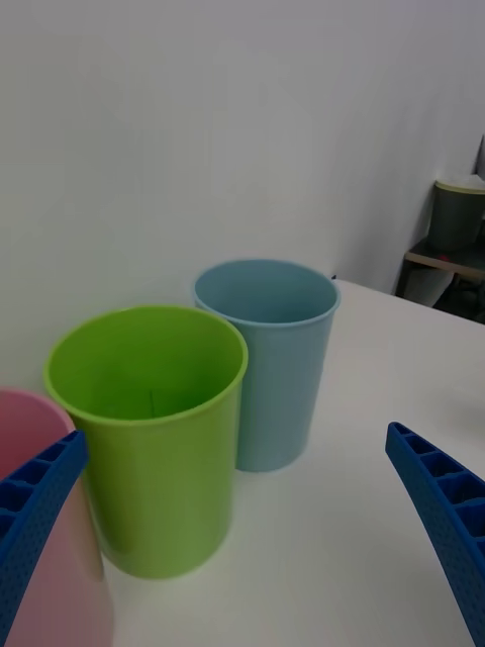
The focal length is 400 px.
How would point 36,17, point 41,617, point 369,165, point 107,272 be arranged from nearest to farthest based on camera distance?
1. point 41,617
2. point 36,17
3. point 107,272
4. point 369,165

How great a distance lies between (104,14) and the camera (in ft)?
1.21

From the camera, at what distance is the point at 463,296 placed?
267.1 cm

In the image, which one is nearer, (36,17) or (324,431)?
(36,17)

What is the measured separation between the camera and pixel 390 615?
1.194ft

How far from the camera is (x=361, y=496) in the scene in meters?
0.47

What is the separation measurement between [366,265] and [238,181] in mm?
683

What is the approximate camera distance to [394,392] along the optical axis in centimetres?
63.4

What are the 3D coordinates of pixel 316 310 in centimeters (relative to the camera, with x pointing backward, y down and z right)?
(-48.6, -1.8, 9.3)

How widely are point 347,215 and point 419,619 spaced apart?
797 millimetres

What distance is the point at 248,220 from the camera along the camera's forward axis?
0.65 meters

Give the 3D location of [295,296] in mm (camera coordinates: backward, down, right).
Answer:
(-511, -37, 70)

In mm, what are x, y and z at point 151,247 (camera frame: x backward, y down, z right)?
(-512, -101, -116)

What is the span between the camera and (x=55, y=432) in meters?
0.28

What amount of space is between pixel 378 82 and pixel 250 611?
95.9 centimetres

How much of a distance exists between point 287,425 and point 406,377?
1.006 feet

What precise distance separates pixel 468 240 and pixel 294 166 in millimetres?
1113

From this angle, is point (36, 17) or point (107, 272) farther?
point (107, 272)

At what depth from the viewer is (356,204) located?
0.97 meters

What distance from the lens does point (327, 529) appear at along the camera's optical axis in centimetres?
43.7

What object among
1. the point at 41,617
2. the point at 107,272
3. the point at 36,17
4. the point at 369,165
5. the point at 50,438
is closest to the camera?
the point at 41,617

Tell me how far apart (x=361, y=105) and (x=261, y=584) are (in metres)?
0.86

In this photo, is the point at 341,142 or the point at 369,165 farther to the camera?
the point at 369,165
